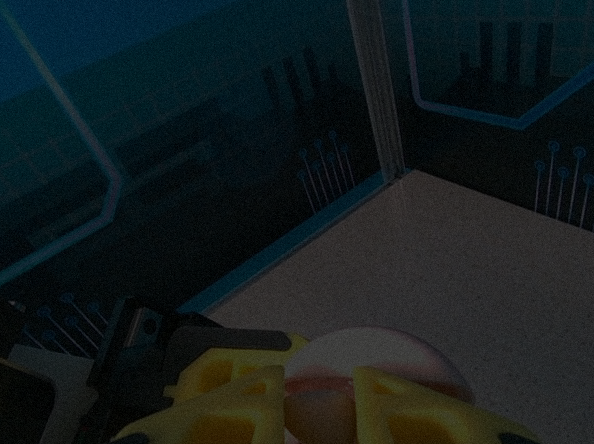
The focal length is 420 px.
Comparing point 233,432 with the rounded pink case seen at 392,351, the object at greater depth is the rounded pink case seen at 392,351.
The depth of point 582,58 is 50.7 centimeters.
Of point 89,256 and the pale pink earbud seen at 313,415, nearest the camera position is the pale pink earbud seen at 313,415.
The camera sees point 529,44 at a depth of 55.2 centimeters.
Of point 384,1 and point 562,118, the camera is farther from point 384,1.
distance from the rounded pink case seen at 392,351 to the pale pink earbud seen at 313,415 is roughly 2.3 centimeters
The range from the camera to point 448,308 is 58.3 centimeters.
